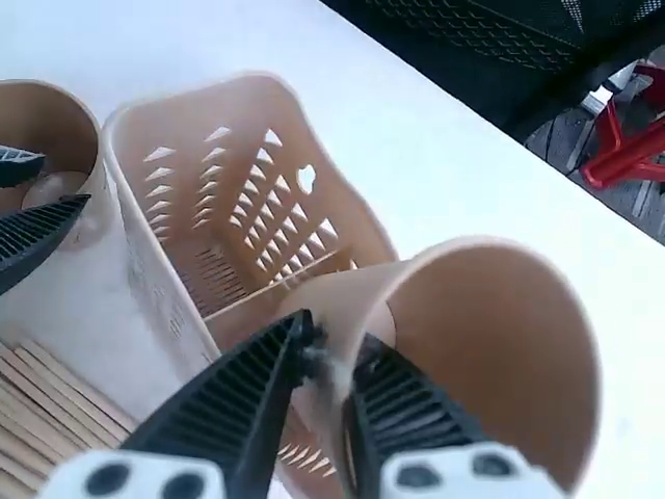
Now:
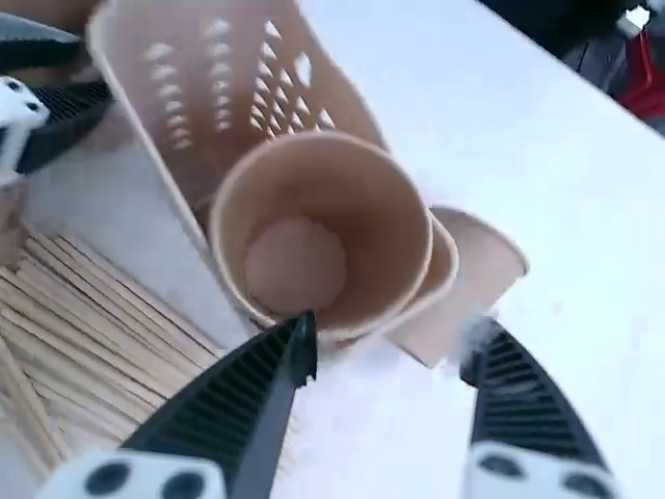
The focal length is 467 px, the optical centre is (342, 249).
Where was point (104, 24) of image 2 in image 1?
moved
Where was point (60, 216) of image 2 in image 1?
[22, 324]
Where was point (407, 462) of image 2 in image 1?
out of view
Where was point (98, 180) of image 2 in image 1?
[64, 284]
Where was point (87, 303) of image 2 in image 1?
[45, 417]
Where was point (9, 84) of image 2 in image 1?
out of view
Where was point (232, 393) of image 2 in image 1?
on the gripper
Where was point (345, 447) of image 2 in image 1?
out of view
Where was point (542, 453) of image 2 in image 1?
on the gripper
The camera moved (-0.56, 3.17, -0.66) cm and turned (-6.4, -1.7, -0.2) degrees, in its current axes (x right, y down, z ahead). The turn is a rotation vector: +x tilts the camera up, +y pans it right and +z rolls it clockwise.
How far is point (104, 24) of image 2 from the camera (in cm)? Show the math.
Match in image 1: it moved, so can't triangulate
Depth by eye ≈ 16.9 cm
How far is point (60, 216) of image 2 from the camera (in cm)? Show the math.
Match in image 1: (22, 324)
Lens distortion: small
With the camera's turn undone = (22, 324) rotated by (6.4, 1.7, 0.2) degrees = (45, 269)
Parallax in y = 269 - 216 = 53 px
Pixels from centre = 269 - 249 = 20 px
Depth = (focal length * move down - pixels from centre * move ahead) / parallax = (467 * 3.17 - 20 * (-0.66)) / 53 = (1480.39 - (-13.2)) / 53 = 1493.59 / 53 = 28.2 cm
